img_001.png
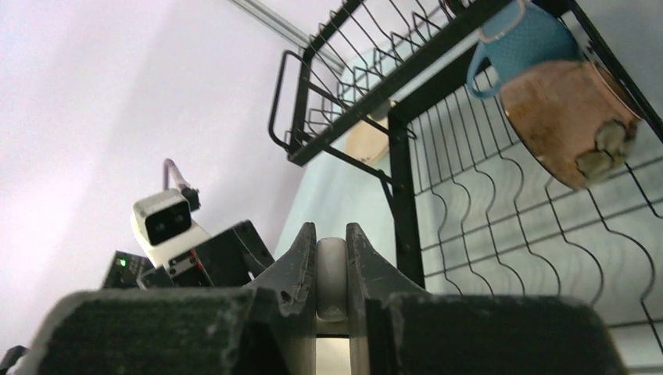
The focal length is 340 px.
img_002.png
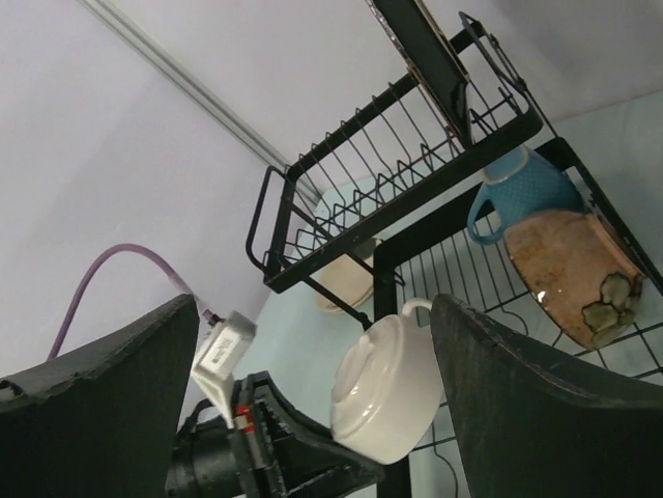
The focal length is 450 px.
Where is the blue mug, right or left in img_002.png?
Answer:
right
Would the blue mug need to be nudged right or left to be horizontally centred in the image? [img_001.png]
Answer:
left
